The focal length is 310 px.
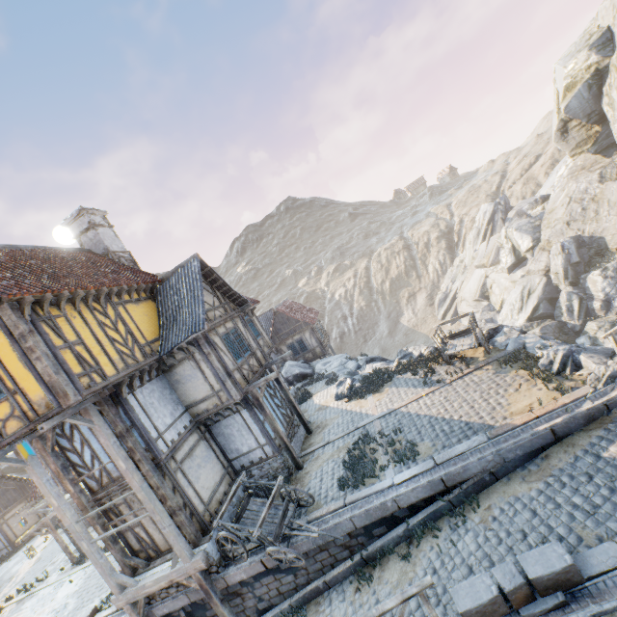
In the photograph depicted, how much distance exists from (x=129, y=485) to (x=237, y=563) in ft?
14.1

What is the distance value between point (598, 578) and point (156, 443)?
435 inches

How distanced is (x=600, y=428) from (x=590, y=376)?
1.56 m

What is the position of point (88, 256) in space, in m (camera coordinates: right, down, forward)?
(-9.53, -2.23, 13.34)

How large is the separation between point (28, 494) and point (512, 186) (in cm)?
7271

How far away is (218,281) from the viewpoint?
1448 cm

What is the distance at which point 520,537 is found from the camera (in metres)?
7.04

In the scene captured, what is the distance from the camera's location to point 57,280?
9.56m

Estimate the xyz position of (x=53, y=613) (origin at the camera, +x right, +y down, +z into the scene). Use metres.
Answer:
(-10.81, 12.94, 13.08)

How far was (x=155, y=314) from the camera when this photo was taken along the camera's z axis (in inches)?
508

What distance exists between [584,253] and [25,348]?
3508 centimetres

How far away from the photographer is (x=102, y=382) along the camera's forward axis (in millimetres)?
8906

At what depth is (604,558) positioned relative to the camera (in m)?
5.09

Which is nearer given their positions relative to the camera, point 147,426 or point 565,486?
point 565,486

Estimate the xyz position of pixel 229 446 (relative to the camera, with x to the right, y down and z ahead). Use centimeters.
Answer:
(-335, 590, 1316)

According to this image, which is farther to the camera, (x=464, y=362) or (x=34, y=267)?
(x=464, y=362)

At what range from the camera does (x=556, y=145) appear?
97.3 ft

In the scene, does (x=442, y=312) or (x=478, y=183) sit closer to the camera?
(x=442, y=312)

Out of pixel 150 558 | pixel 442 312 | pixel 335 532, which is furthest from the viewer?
pixel 442 312

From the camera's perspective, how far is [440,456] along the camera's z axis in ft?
30.0

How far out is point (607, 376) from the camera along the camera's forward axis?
827cm

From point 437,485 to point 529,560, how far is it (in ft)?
11.2

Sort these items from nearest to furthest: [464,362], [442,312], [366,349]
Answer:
[464,362] < [442,312] < [366,349]
